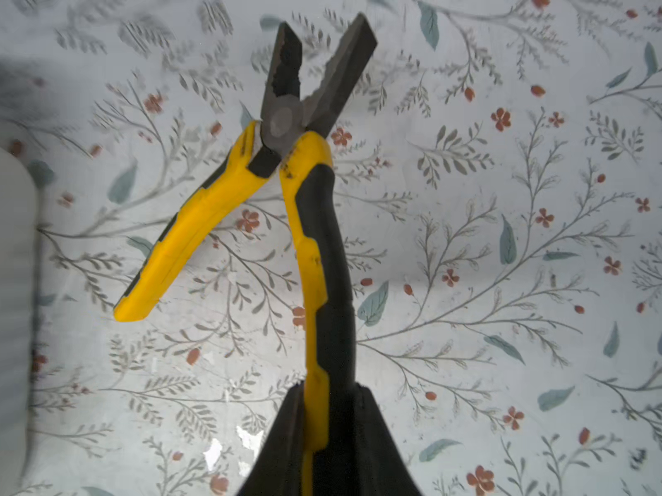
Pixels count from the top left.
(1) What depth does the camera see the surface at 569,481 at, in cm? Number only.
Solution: 20.2
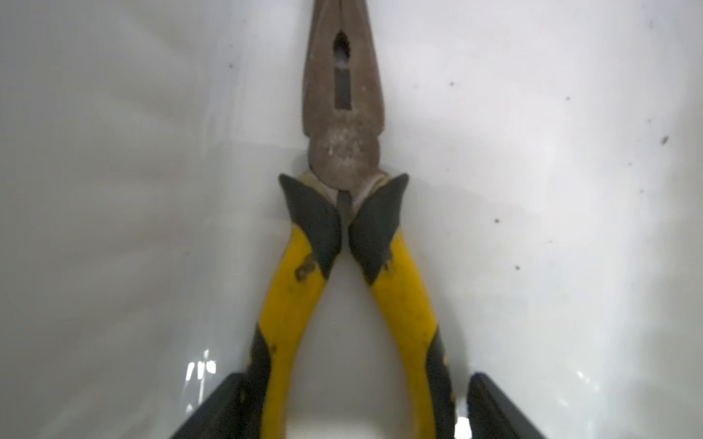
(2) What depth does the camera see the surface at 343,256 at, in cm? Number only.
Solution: 9.7
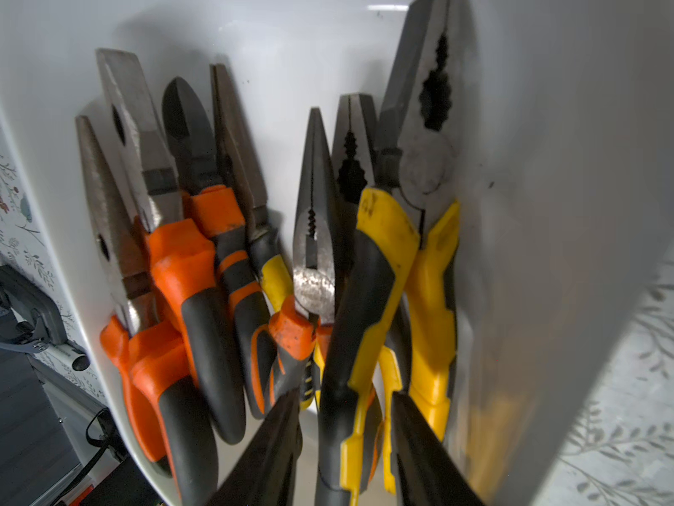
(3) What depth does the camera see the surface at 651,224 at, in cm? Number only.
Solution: 7.9
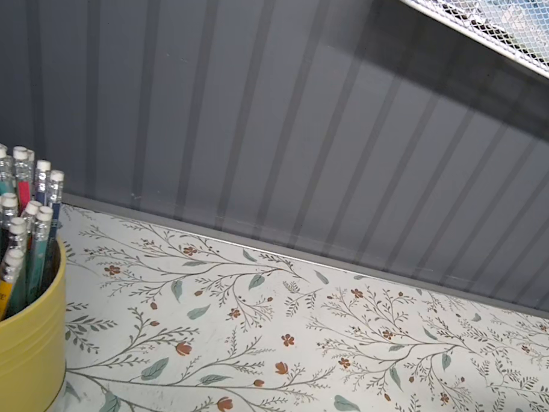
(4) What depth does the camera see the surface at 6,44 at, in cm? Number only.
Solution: 53.3
